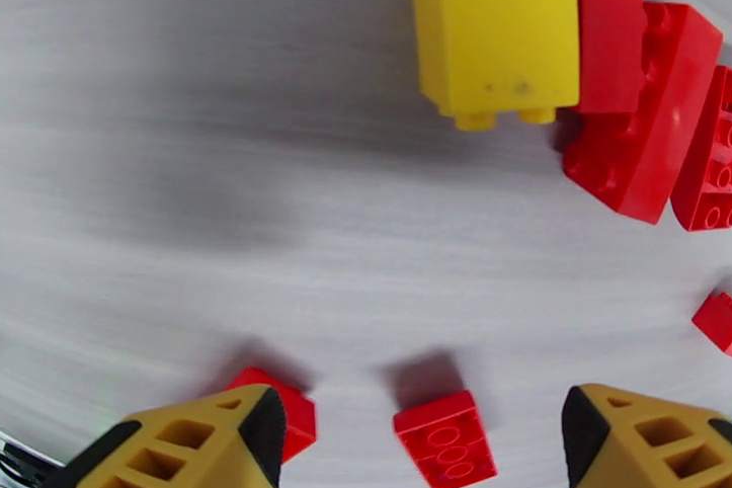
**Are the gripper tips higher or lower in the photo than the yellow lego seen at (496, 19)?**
Lower.

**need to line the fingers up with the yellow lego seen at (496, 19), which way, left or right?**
Right.

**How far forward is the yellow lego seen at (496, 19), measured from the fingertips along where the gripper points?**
0.031 meters.

